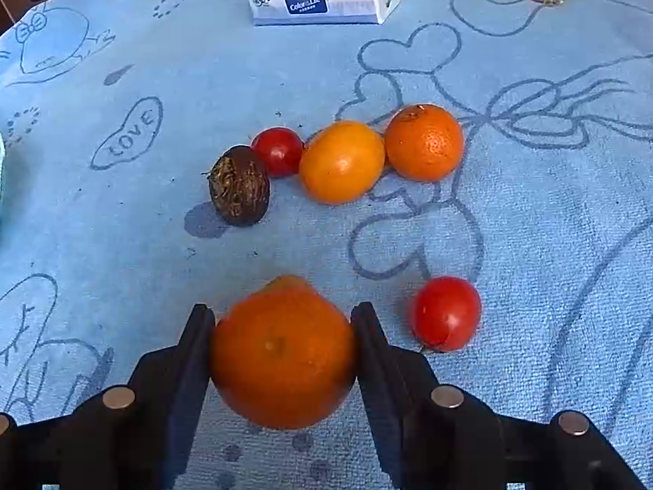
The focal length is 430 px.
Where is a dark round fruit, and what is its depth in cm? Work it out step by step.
Position in the image: (237, 180)
Edge pixels: (227, 151), (252, 225)
Span in the image = √((252 − 227)² + (225 − 151)²) = 78 px
Physical span ≈ 3.8 cm
Distance from the camera = focal length × physical span / span in the image = 430 × 3.8 / 78 = 20.9 cm
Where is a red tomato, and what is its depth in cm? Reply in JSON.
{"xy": [448, 304], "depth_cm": 13.9}
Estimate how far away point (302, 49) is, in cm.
32.0
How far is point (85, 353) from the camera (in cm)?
19.5
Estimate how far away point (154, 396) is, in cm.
7.6
